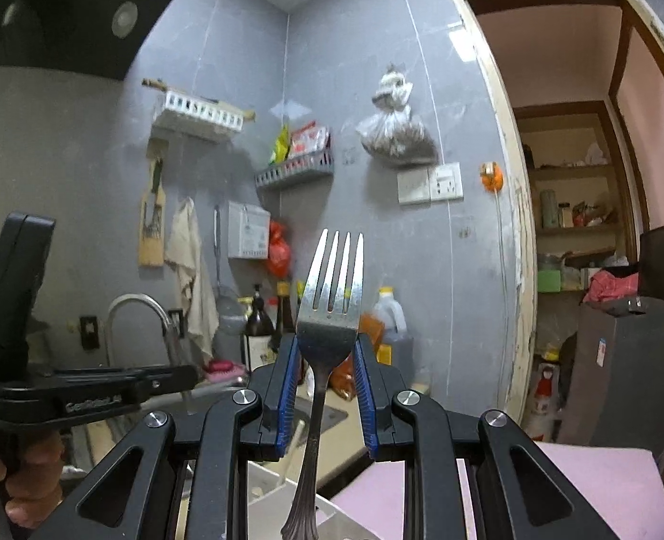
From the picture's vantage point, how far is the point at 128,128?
0.572 m

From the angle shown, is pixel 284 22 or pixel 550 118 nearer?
pixel 284 22

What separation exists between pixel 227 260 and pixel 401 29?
94.3cm

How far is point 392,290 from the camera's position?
69.9 cm

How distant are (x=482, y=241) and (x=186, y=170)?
2.624 feet

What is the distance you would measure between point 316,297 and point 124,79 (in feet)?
2.905

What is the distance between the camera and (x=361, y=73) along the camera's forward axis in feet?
2.610

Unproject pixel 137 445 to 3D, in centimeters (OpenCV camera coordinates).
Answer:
(-4.8, 4.5, 5.2)

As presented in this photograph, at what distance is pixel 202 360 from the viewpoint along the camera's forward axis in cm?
73.0

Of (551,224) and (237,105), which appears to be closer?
(237,105)

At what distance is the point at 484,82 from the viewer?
1.880 feet

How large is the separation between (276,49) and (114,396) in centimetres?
135.3

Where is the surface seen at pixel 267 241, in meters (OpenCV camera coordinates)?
(-0.196, -0.086, 0.874)

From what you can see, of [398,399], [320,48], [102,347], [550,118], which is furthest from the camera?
[550,118]

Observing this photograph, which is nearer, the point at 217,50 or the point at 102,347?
the point at 102,347

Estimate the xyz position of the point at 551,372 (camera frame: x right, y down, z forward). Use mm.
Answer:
(1210, 564, 1201)

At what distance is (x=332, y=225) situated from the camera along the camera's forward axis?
0.874 metres

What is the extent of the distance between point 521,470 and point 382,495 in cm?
34.9

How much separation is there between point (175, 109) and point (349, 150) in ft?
1.687

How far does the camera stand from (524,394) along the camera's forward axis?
54.7cm

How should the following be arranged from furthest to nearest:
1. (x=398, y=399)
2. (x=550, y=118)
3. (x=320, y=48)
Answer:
(x=550, y=118)
(x=320, y=48)
(x=398, y=399)

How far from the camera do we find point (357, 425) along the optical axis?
1.647 feet

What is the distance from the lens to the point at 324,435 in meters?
0.469
